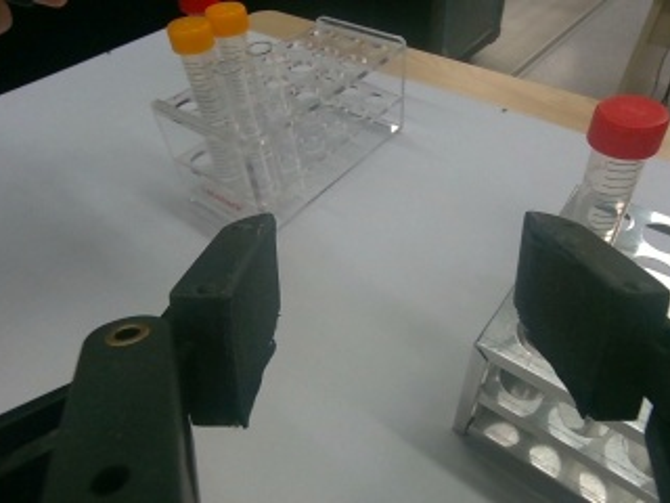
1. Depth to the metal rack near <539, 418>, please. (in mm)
Its depth is about 159 mm.
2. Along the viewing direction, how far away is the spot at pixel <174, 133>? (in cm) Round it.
28 cm from the camera.
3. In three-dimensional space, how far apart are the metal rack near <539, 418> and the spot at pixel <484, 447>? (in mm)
Roughly 46 mm.
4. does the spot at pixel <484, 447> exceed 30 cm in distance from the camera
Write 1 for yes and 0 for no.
0
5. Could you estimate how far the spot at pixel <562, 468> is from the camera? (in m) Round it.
Depth: 0.18 m.
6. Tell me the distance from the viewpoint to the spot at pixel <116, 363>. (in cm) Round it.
Somewhere near 6 cm.
